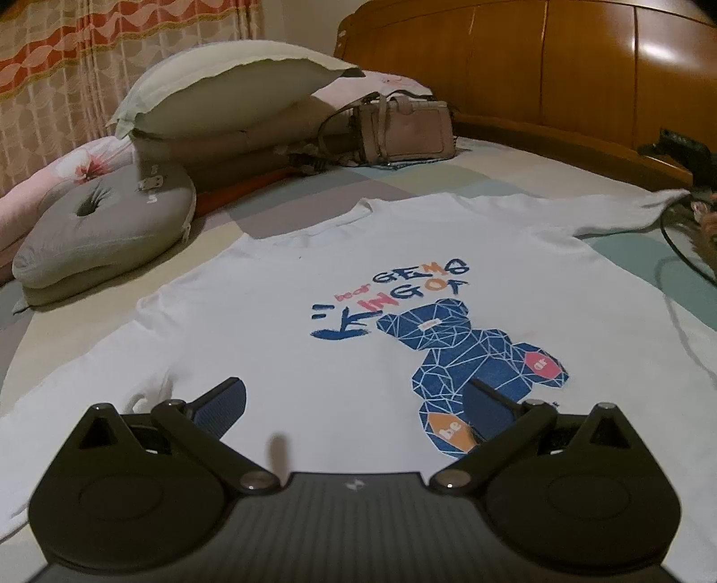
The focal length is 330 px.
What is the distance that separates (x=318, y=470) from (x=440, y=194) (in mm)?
377

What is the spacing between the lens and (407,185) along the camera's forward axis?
496 millimetres

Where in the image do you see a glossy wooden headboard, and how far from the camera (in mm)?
[560, 58], 528 mm

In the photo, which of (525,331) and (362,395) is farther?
(525,331)

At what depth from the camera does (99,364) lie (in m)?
0.227

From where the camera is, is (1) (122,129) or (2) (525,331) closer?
(2) (525,331)

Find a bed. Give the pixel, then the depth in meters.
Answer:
(516, 180), 0.503 meters

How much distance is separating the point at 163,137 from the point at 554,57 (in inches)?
35.07

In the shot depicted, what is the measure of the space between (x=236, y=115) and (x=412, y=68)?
787mm

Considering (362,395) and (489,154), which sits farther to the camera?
(489,154)

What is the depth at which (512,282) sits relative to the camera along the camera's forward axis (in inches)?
10.04

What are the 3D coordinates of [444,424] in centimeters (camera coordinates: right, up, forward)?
(4.6, -6.3, 16.1)

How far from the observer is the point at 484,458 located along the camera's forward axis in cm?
6.6

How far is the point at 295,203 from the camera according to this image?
46.9cm

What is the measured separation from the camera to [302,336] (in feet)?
0.754

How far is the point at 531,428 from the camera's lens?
7.6 centimetres

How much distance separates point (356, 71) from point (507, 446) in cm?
66.0

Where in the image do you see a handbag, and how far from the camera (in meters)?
(403, 130), 0.609 meters

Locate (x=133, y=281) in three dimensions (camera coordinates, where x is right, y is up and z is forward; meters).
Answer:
(-0.270, 0.027, 0.340)

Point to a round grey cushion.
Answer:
[108,233]

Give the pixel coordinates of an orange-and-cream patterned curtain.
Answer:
[58,67]

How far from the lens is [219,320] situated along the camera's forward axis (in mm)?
248
